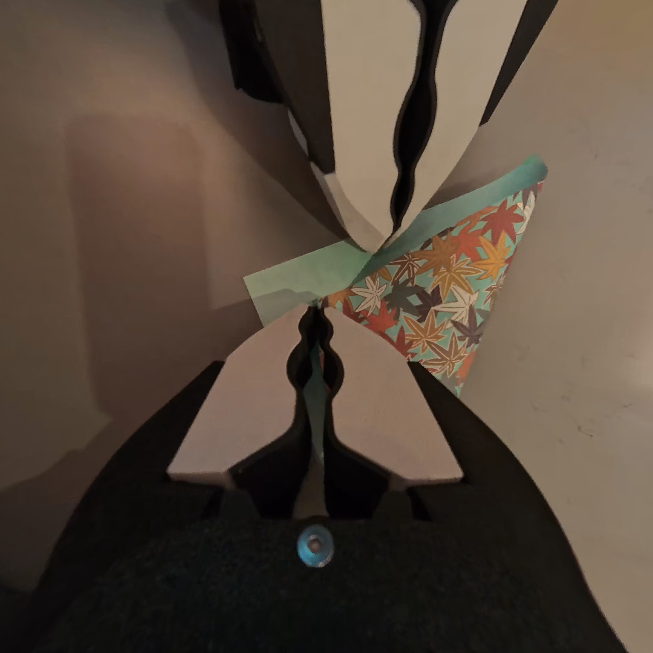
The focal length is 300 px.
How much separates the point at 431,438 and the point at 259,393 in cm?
4.5

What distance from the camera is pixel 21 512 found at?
0.121 meters

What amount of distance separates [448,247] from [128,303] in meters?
0.138

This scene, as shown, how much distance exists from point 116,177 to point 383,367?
132 mm

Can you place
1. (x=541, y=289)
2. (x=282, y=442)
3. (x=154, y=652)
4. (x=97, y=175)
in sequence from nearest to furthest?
(x=154, y=652) < (x=282, y=442) < (x=97, y=175) < (x=541, y=289)

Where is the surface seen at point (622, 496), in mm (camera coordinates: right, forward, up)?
(188, 195, -109)

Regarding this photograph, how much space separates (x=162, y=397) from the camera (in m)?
0.133

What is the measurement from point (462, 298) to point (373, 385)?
0.064 meters

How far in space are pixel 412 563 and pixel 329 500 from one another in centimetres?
11.7

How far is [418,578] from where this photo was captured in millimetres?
45

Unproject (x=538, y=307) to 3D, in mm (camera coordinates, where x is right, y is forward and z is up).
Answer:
(119, 175, 10)

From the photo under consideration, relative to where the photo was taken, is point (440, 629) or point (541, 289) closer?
point (440, 629)

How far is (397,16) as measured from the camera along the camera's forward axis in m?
0.074

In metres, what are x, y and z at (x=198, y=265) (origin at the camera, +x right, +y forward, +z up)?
(-0.057, 0.135, 0.027)

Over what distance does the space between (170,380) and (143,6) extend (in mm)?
154

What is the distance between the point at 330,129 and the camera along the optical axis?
0.282 feet

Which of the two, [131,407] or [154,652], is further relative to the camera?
[131,407]

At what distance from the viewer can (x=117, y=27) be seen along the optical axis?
0.124 m

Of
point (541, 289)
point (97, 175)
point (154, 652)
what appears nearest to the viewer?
point (154, 652)

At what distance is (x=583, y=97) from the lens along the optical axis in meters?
0.174

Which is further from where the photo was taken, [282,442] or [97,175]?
[97,175]

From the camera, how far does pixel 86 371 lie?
0.413 feet

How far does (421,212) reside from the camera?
15.6cm
